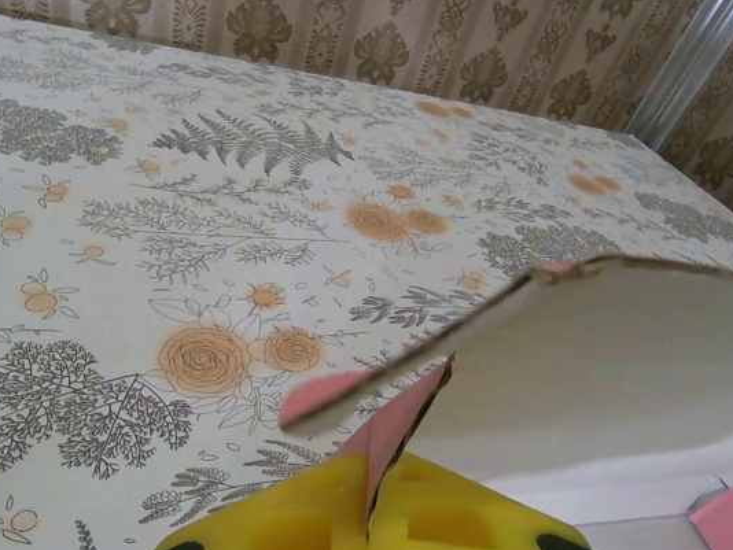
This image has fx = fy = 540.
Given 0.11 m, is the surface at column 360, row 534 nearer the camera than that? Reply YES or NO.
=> YES
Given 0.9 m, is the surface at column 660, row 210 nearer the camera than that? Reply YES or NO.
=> YES
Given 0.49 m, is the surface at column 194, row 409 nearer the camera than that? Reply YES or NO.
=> YES
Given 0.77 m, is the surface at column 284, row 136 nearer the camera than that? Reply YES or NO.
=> YES
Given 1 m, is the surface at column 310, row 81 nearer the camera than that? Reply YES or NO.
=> YES
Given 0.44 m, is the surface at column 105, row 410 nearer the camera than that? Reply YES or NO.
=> YES
